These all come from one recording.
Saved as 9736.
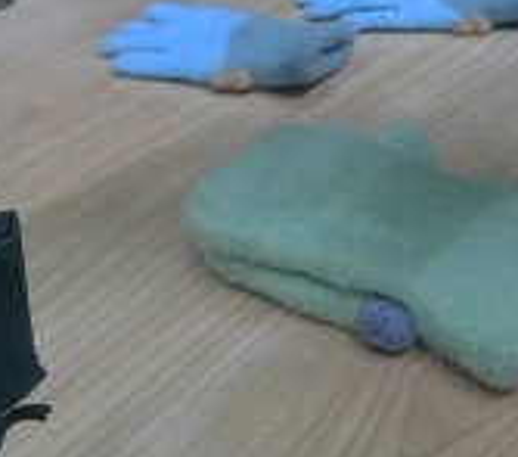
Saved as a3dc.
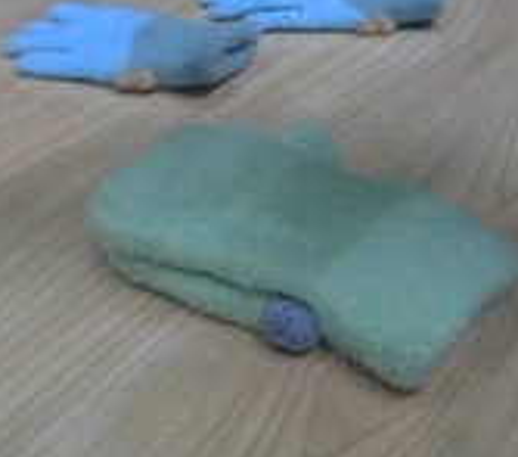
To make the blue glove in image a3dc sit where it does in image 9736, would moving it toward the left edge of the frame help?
no

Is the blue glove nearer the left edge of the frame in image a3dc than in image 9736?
yes

